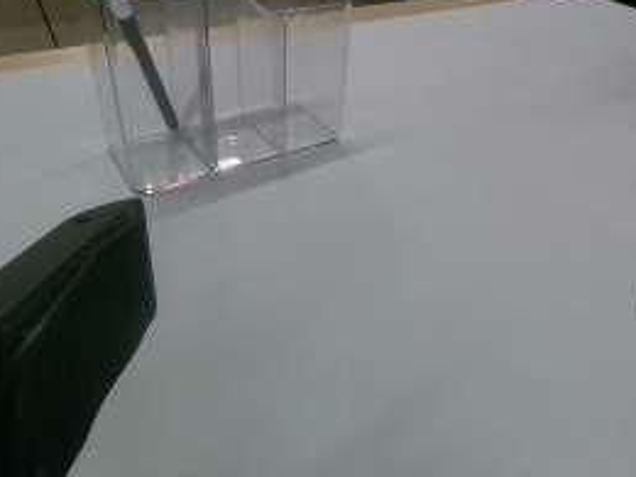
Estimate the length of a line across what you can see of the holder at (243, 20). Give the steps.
Physical span: about 13.0 cm
Opposite edges: (97, 81), (348, 31)
Span in the image = sqrt((348 - 97)^2 + (81 - 31)^2) = 256 px
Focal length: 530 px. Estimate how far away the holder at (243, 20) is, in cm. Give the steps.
Depth = focal length * physical span / span in the image = 530 * 13.0 / 256 = 26.9 cm
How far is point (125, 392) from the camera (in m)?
0.18
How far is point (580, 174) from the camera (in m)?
0.32
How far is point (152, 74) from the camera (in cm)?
23.8
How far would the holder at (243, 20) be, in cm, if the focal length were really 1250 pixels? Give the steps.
Depth = focal length * physical span / span in the image = 1250 * 13.0 / 256 = 63.5 cm
